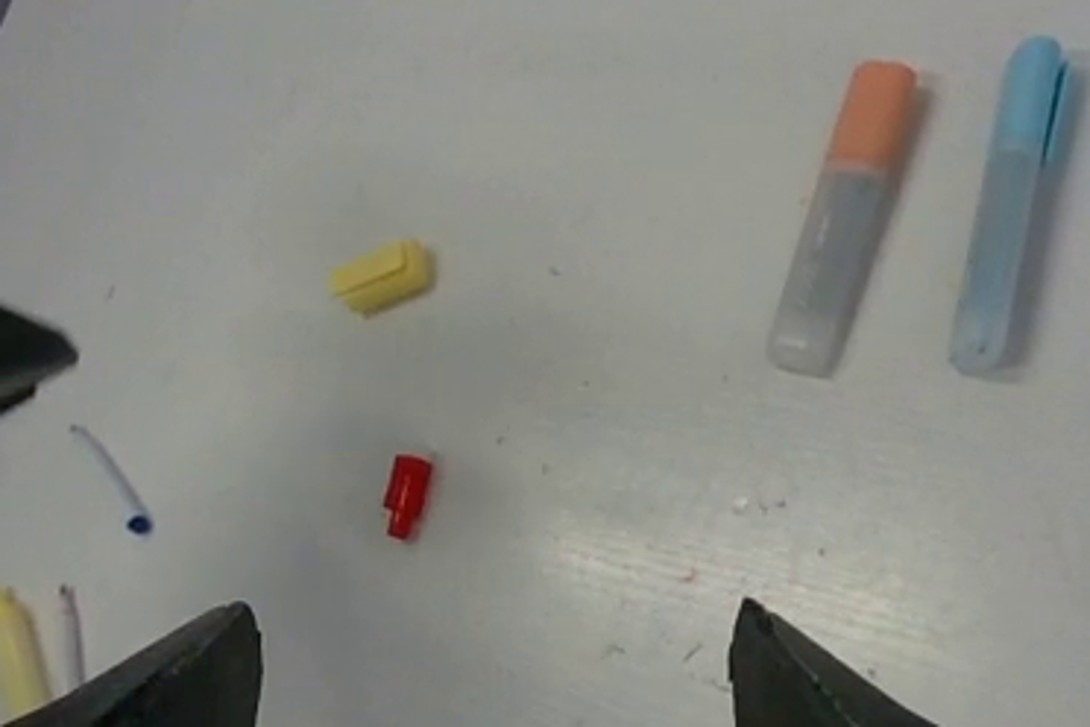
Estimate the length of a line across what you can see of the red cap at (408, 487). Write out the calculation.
True size: about 3.5 cm
Endpoints: (395, 539), (416, 456)
Apparent size = sqrt((416 - 395)^2 + (539 - 456)^2) = 86 px
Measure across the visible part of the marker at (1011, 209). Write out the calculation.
True size: about 11.9 cm
Endpoints: (978, 373), (1047, 40)
Apparent size = sqrt((1047 - 978)^2 + (373 - 40)^2) = 340 px
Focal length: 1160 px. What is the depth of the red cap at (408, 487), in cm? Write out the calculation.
Distance = focal length * true size / apparent size = 1160 * 3.5 / 86 = 47.2 cm
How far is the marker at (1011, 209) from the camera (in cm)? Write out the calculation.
Distance = focal length * true size / apparent size = 1160 * 11.9 / 340 = 40.6 cm
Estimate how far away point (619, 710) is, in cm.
41.9
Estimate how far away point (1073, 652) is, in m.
0.352
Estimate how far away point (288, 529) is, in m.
0.520
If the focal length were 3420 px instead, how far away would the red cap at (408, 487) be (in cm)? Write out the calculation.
Distance = focal length * true size / apparent size = 3420 * 3.5 / 86 = 139.2 cm
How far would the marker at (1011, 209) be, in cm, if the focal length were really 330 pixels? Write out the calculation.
Distance = focal length * true size / apparent size = 330 * 11.9 / 340 = 11.6 cm
